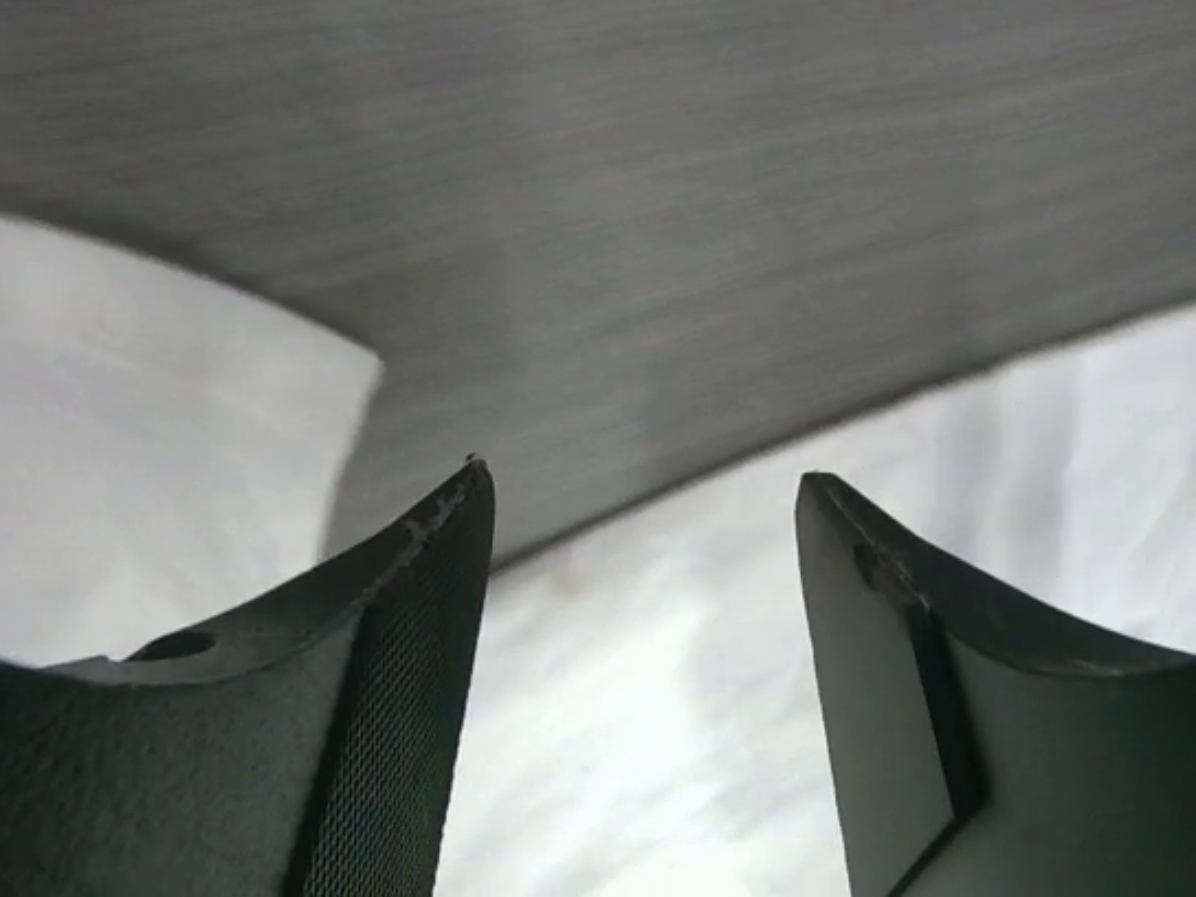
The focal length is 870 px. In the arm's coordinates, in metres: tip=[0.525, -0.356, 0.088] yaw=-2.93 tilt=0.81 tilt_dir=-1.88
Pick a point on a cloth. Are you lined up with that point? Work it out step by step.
Cloth: at (163, 423)
Spot straight below the gripper: (529, 405)
Gap right in the picture ≈ -0.075 m
Gap up in the picture ≈ 0.004 m
Picture right, in the arm's axes = (cos(yaw), sin(yaw)) = (cos(-2.93), sin(-2.93)) = (-0.978, -0.210)
Picture up, in the arm's axes = (-sin(yaw), cos(yaw)) = (0.210, -0.978)
Move = gap right × picture right + gap up × picture up = -0.075 × (-0.978, -0.210) + 0.004 × (0.210, -0.978) = (0.074, 0.012) m
New position = tip + move = (0.525, -0.356) + (0.074, 0.012) = (0.599, -0.344) m
Distance to move = √(0.074² + 0.012²) = 0.075 m
Lined up (within 0.02 m)? 0.075 ≥ 0.02, so no
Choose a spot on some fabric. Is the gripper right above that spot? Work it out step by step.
Fabric: at (1104, 469)
Spot straight below the gripper: (529, 405)
Gap right in the picture ≈ 0.217 m
Gap up in the picture ≈ -0.048 m
Picture right, in the arm's axes = (cos(yaw), sin(yaw)) = (cos(-2.93), sin(-2.93)) = (-0.978, -0.210)
Picture up, in the arm's axes = (-sin(yaw), cos(yaw)) = (0.210, -0.978)
Move = gap right × picture right + gap up × picture up = 0.217 × (-0.978, -0.210) + (-0.048) × (0.210, -0.978) = (-0.222, 0.001) m
New position = tip + move = (0.525, -0.356) + (-0.222, 0.001) = (0.303, -0.355) m
Distance to move = √((-0.222)² + 0.001²) = 0.222 m
Lined up (within 0.02 m)? 0.222 ≥ 0.02, so no
